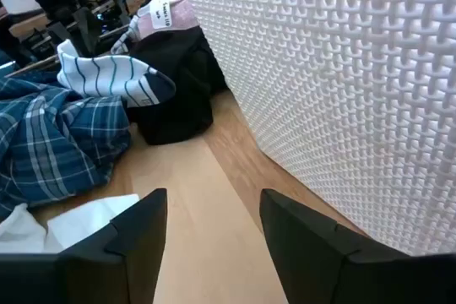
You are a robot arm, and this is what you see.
(1) Pushing it toward the image centre, which direction does the plaid shirt at (22, 143) go: left or right?
Solution: right
(2) Looking at a transparency of this image from the side where it reads correctly, is the cloth at (112, 75) to the right or left?
Solution: left
